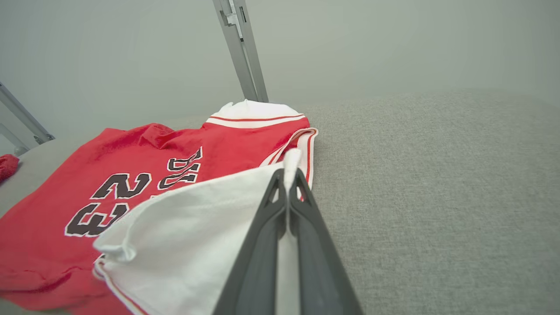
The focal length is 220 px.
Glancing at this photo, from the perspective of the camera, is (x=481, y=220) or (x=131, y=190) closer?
(x=481, y=220)

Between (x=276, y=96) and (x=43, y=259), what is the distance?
59.6 centimetres

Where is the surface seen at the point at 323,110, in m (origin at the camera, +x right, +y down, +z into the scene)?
(0.068, -0.074, 0.342)

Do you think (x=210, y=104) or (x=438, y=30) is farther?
(x=210, y=104)

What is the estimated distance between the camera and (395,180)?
206 mm

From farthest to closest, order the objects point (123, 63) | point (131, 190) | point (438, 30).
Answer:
point (123, 63) → point (438, 30) → point (131, 190)

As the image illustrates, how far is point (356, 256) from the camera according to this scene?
0.527 feet

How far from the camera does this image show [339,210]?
192 mm

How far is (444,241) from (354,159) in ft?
0.354

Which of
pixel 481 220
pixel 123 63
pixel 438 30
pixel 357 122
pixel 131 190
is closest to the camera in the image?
pixel 481 220

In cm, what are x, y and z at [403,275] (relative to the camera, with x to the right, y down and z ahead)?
(8.5, 8.1, 14.6)

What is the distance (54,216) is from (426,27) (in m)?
0.764

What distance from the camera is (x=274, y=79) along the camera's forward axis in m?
0.639

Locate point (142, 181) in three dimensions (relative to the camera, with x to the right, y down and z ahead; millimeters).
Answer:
(-170, 31, 266)

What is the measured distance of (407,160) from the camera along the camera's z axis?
0.732 ft

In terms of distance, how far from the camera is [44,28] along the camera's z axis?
2.061 ft

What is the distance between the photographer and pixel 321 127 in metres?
0.301

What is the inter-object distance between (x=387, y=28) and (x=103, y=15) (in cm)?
76.5

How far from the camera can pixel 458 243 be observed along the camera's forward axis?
15.4cm

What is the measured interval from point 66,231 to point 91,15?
673 mm

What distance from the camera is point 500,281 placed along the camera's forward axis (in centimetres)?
13.2

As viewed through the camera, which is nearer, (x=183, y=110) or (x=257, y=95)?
(x=257, y=95)

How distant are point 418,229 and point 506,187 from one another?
0.311ft
